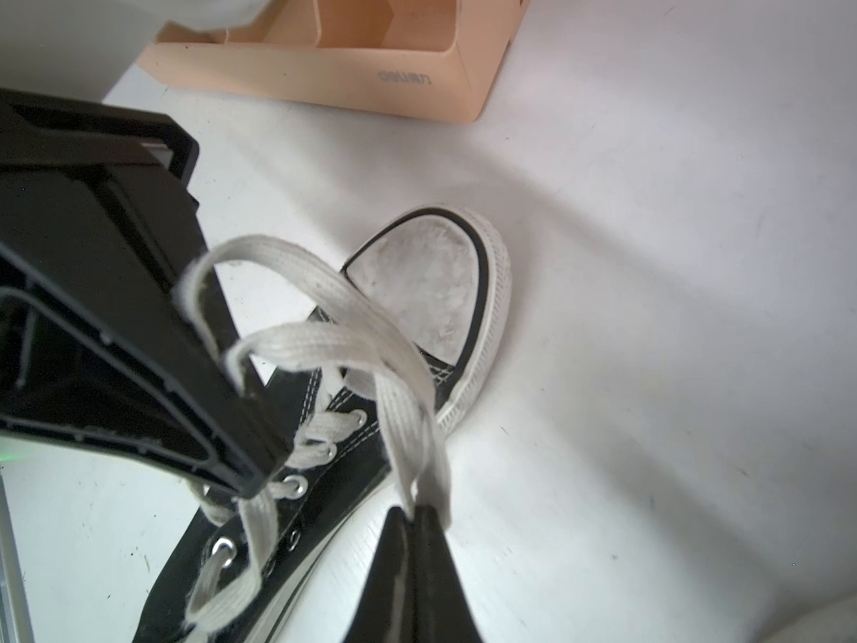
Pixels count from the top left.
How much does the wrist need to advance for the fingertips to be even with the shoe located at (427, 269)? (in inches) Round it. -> About 3 in
